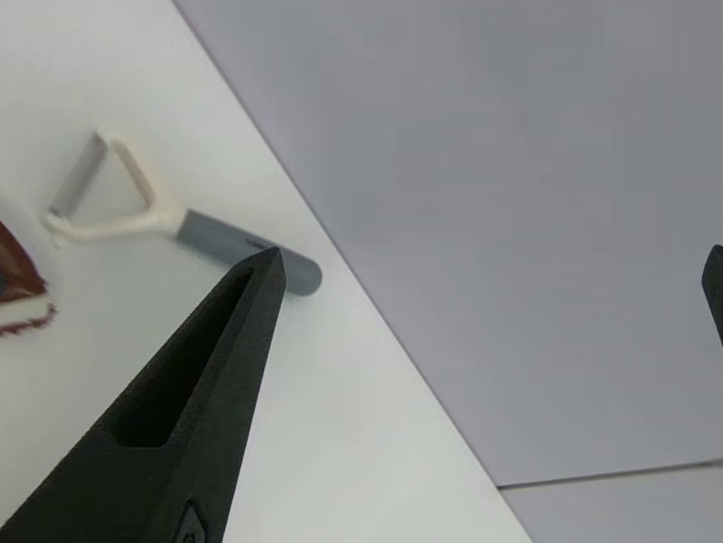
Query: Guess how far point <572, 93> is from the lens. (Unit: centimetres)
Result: about 24.1 centimetres
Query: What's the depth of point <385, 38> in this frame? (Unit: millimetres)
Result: about 301 millimetres
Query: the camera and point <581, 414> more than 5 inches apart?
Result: yes
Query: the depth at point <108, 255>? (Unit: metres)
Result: about 0.345 metres
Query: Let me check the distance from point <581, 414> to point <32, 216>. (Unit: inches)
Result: about 12.2 inches
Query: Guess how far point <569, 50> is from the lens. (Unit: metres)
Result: about 0.235 metres
